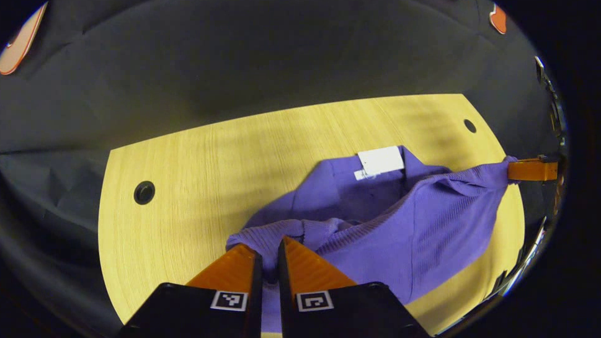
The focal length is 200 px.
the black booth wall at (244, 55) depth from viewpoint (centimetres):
23.6
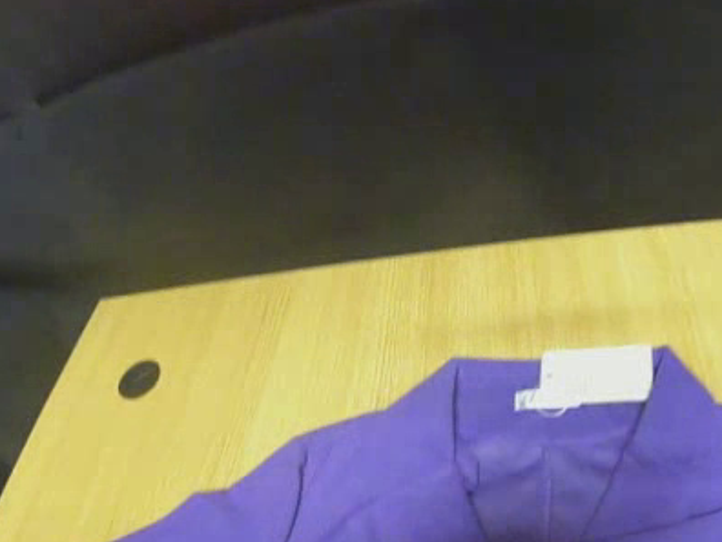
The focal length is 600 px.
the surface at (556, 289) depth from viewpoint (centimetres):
52.2
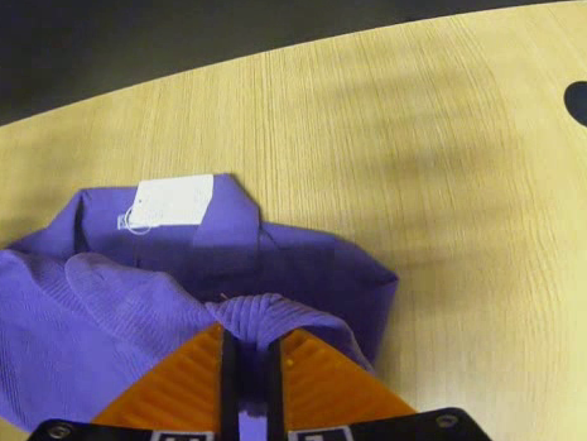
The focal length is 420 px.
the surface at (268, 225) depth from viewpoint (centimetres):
33.6
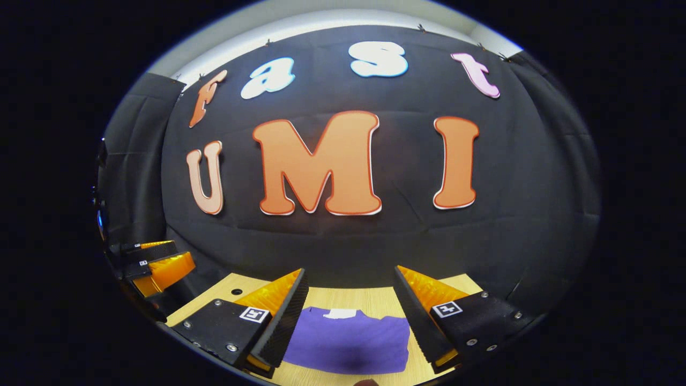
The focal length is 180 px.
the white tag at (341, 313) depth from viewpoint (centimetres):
45.5
